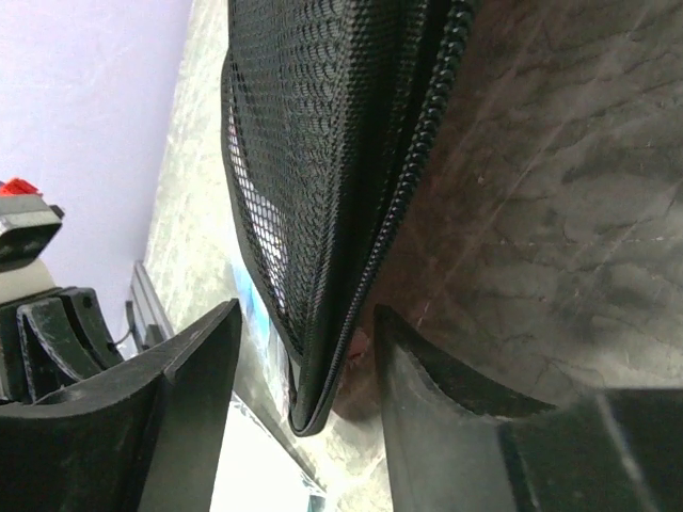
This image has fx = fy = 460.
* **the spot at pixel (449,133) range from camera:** 17cm
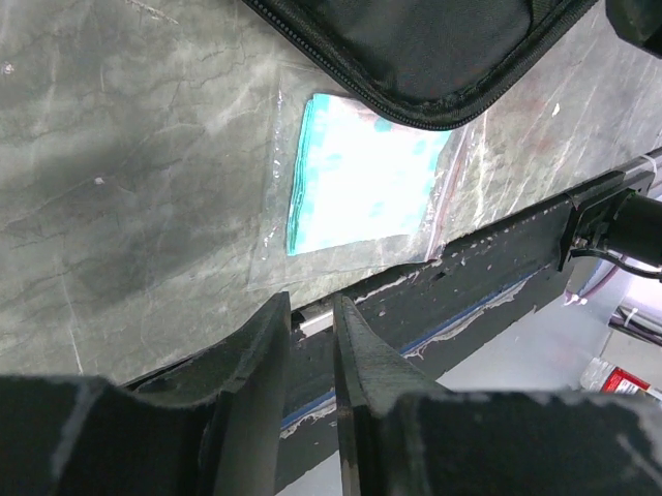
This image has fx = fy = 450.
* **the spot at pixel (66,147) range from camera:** 12cm
